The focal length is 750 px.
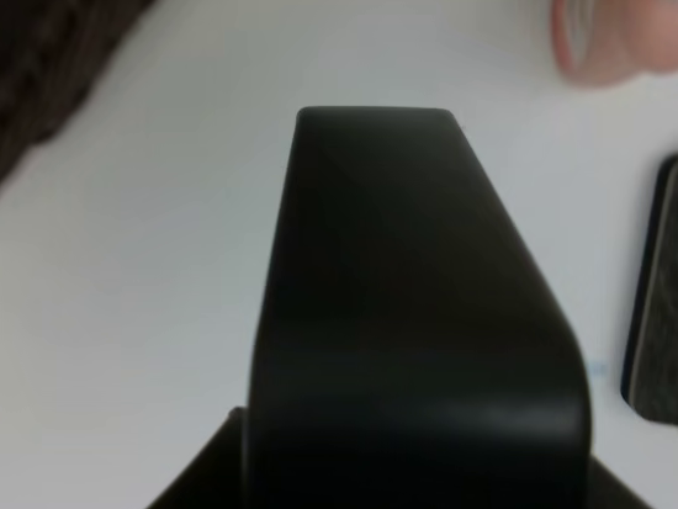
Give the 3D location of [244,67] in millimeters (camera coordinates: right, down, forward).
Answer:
(-39, -77, 308)

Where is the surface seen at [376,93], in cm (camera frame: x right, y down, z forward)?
(1.5, -6.6, 30.7)

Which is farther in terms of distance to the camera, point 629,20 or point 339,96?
point 339,96

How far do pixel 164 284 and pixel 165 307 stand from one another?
0.011 m

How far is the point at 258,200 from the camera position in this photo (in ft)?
1.053

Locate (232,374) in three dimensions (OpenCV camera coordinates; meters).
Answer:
(-0.048, 0.054, 0.340)

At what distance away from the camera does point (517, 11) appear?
297 mm

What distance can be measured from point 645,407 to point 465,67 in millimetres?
162

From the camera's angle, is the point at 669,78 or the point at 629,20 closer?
the point at 629,20

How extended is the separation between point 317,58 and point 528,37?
0.279 feet

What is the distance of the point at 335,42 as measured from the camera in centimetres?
30.3

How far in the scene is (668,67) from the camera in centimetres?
23.2

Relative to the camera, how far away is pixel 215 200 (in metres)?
0.321

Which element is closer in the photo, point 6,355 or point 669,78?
point 669,78

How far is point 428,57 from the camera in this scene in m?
0.303

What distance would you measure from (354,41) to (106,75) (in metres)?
0.102

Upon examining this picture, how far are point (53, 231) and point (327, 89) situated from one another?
132mm

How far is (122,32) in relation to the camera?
29.7cm

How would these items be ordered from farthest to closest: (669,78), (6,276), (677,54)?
(6,276)
(669,78)
(677,54)

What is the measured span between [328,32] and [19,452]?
237mm

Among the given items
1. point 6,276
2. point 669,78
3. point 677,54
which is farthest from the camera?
point 6,276

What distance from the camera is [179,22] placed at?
0.304 m

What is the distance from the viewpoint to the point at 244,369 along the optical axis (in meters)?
0.340
